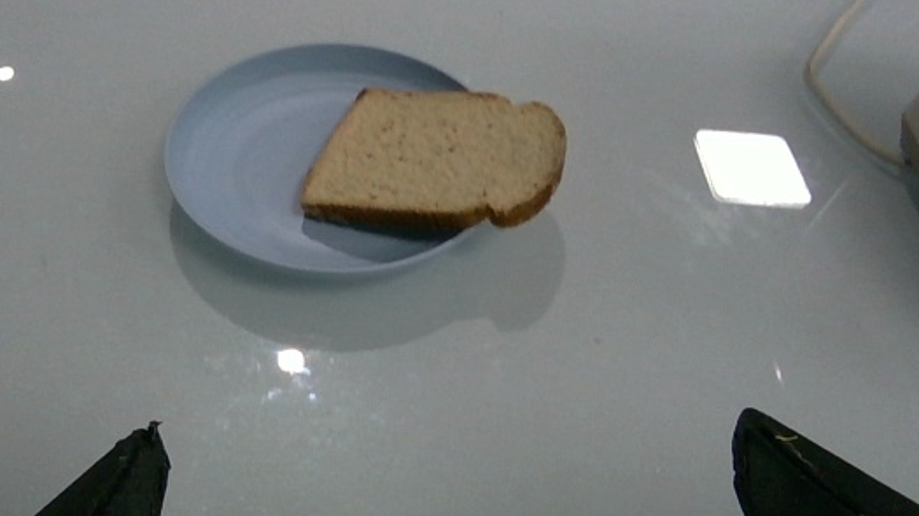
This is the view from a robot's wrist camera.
**Question:** Forward distance along the gripper's axis, fingertips to the plate @ [235, 163], in millimetres? Just the number.
**Answer:** 319

**Question:** is the plate @ [235, 163] left of the jaws
**Answer:** Yes

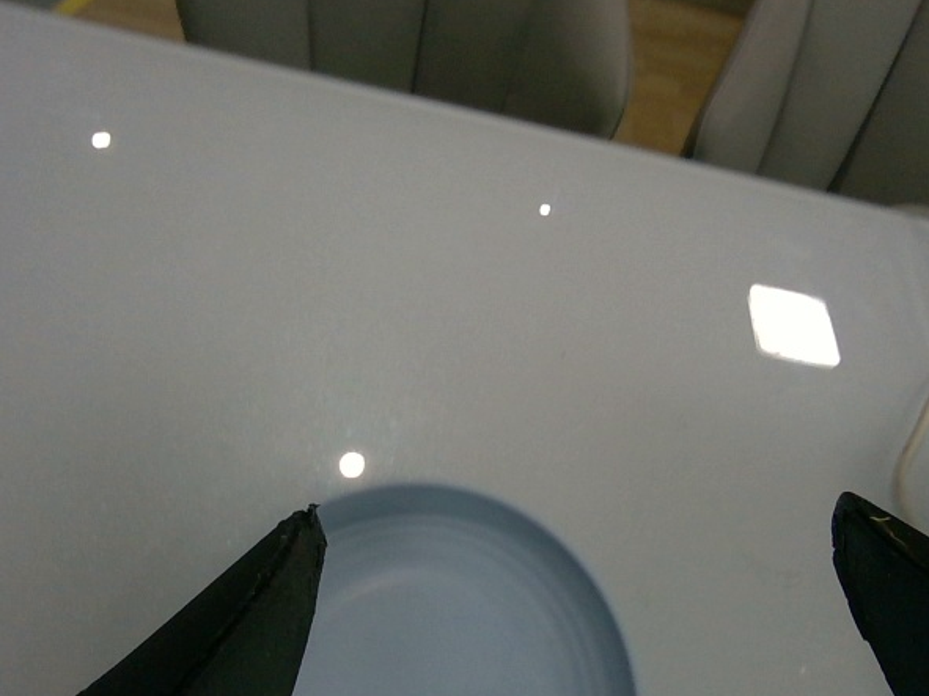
**Question:** Forward distance along the gripper's axis, fingertips to the plate @ [456, 629], in millimetres? Just the number.
**Answer:** 122

**Question:** is the plate @ [456, 629] left of the jaws
**Answer:** Yes

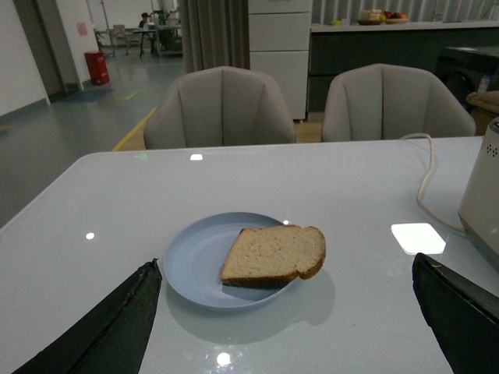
**Question:** Forward distance along the gripper's axis, fingertips to the plate @ [195, 257], in millimetres? Just the number.
**Answer:** 280

**Question:** is the plate @ [195, 257] left of the jaws
**Answer:** Yes

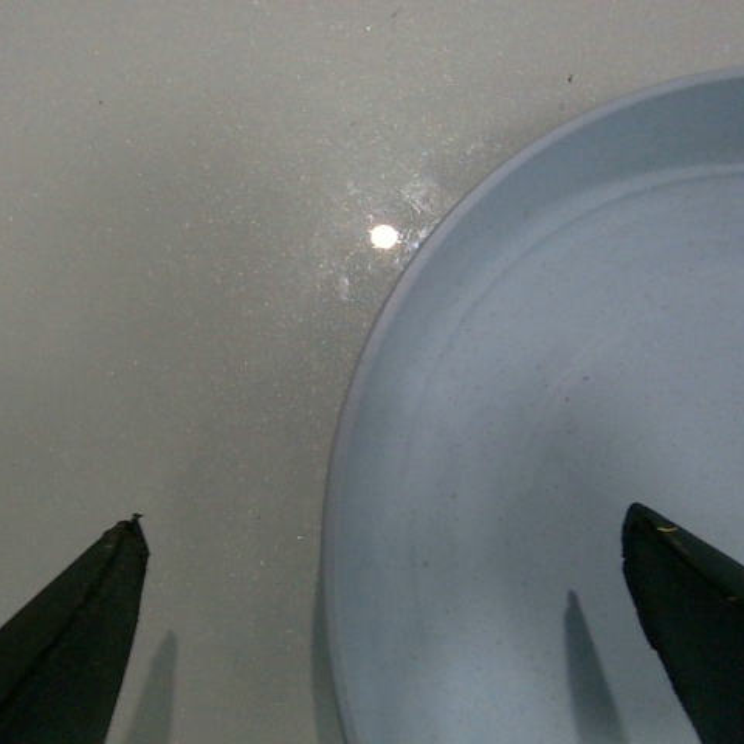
**Question:** Forward distance along the gripper's axis, fingertips to the plate @ [558, 467], in millimetres? Just the number.
**Answer:** 29

**Question:** is the plate @ [558, 467] left of the jaws
**Answer:** No

